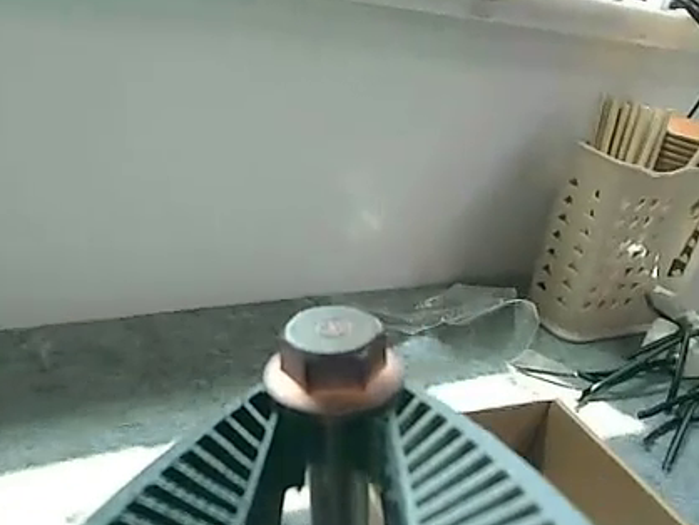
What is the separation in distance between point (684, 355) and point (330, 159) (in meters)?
0.32

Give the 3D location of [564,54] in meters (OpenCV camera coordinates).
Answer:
(0.179, -0.174, 0.631)

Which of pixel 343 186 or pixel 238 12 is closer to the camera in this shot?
pixel 238 12

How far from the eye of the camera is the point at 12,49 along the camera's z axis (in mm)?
423

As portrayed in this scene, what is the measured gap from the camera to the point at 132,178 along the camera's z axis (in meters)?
0.49

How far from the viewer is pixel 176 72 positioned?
474 mm

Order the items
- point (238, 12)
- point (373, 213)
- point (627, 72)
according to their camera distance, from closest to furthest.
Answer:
point (238, 12), point (373, 213), point (627, 72)

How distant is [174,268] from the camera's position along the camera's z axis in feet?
1.75

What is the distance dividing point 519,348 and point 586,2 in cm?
27.8

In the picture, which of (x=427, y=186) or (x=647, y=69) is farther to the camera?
(x=647, y=69)

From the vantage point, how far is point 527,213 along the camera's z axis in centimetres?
69.7

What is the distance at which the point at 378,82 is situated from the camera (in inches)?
21.74

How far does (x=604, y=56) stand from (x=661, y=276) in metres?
0.20

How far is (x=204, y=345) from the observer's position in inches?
20.88

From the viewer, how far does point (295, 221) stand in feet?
1.87

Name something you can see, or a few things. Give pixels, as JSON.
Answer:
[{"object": "bolt", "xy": [333, 372]}]

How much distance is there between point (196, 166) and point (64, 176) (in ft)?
0.28

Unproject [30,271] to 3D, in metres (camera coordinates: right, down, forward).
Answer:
(-0.202, 0.006, 0.482)
